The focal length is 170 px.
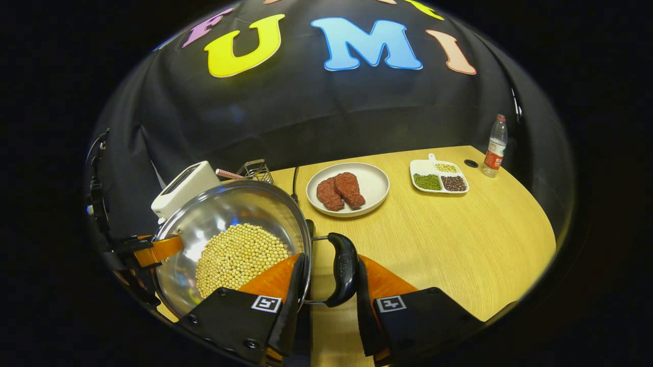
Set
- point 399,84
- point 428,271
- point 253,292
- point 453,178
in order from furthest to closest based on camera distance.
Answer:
1. point 399,84
2. point 453,178
3. point 428,271
4. point 253,292

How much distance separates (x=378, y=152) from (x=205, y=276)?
633 mm

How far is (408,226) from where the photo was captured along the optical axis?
295 mm

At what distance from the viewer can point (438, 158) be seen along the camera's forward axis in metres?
0.479

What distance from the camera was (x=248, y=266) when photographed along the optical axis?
169 mm

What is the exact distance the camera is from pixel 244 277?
0.508 ft

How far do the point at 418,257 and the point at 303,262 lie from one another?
0.221 metres

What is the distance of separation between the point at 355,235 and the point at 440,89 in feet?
2.114

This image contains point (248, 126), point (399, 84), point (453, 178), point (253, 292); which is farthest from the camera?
point (248, 126)

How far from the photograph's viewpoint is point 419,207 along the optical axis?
32.6 cm

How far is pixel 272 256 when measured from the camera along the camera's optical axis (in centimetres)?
18.1

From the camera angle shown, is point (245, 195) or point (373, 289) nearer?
point (373, 289)

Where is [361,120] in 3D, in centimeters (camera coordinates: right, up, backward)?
(11.5, 26.0, -50.5)

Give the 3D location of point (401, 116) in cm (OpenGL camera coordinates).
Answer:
(26.1, 28.5, -48.7)

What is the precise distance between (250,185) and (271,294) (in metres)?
0.179

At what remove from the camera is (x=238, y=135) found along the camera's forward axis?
52.7 cm

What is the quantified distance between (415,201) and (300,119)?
44.7 centimetres

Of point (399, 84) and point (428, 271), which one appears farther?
point (399, 84)

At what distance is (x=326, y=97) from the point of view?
456mm

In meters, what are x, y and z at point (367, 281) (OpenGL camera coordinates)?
(0.025, -0.068, -0.087)

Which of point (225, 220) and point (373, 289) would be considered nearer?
point (373, 289)

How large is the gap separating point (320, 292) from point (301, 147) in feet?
1.665

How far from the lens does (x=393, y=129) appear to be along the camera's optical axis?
1.703ft
